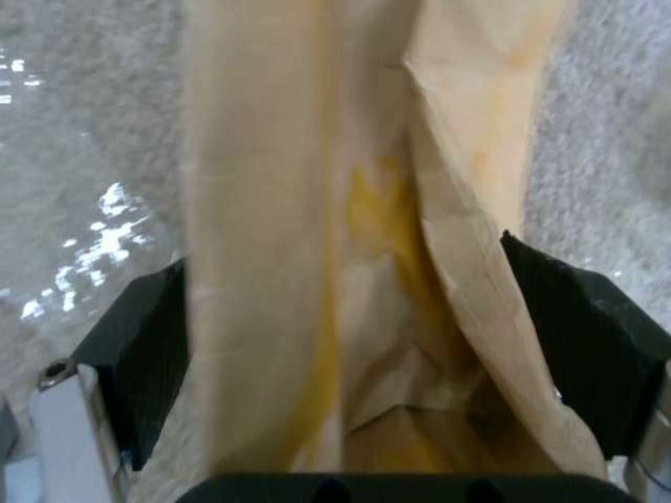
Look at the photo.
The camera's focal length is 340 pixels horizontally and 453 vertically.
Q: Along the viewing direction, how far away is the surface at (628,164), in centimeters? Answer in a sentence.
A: The camera sees the surface at (628,164) at a depth of 17.3 centimeters.
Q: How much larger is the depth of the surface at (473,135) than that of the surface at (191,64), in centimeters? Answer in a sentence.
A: The depth gap between the surface at (191,64) and the farther surface at (473,135) is 2.3 centimeters.
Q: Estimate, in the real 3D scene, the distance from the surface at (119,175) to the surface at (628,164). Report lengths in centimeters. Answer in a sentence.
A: The vector from the surface at (119,175) to the surface at (628,164) has a length of 23.2 centimeters.
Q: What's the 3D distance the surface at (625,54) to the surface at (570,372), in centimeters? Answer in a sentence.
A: The real-world distance between the surface at (625,54) and the surface at (570,372) is approximately 16.4 centimeters.
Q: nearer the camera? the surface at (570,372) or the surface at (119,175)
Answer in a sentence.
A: When the surface at (570,372) and the surface at (119,175) are compared by distance to the camera, the closer is the surface at (570,372).
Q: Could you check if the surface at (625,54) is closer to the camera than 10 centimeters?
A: No
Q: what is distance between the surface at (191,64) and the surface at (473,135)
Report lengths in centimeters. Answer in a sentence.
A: The vector from the surface at (191,64) to the surface at (473,135) has a length of 11.4 centimeters.
